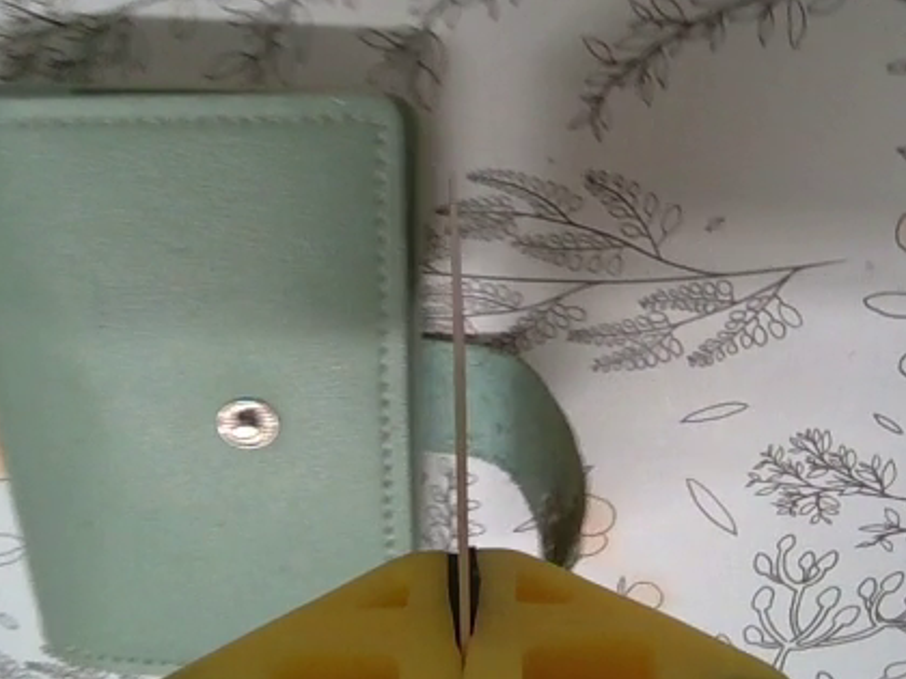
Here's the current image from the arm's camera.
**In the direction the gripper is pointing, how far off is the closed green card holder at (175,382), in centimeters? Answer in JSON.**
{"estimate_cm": 4.7}

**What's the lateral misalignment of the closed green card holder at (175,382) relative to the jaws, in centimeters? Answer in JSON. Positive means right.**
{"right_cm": -4.5}

